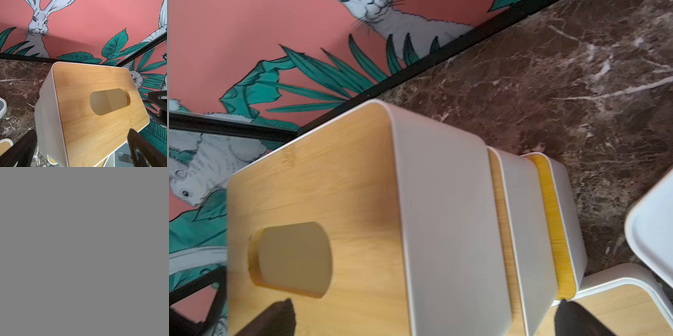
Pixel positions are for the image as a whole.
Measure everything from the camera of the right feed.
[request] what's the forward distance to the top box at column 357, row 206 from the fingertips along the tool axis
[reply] 1.4 inches
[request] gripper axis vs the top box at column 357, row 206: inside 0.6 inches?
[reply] No
